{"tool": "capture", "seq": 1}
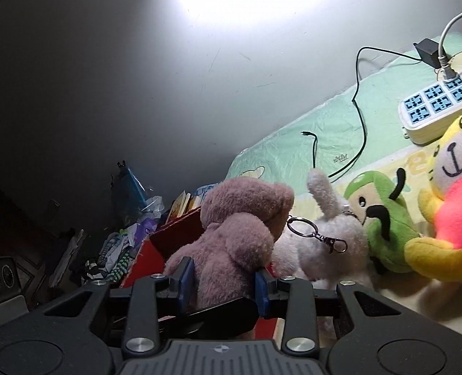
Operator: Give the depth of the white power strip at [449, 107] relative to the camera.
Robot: ~28.0cm
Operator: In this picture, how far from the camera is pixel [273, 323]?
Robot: ~32.7cm
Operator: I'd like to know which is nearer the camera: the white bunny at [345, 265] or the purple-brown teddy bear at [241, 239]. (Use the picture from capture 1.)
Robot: the purple-brown teddy bear
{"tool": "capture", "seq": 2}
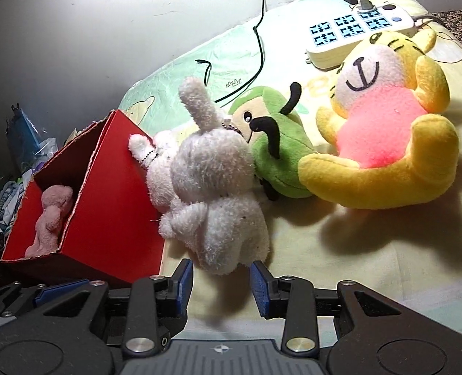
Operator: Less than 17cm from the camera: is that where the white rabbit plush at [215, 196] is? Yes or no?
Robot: no
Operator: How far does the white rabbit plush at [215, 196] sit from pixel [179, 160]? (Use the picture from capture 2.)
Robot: ~4.4cm
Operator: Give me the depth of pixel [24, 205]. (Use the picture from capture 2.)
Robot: ~40.6cm
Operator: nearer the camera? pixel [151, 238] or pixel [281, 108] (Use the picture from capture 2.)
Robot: pixel [281, 108]
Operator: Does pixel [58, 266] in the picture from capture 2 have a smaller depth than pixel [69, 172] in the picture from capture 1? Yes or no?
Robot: yes
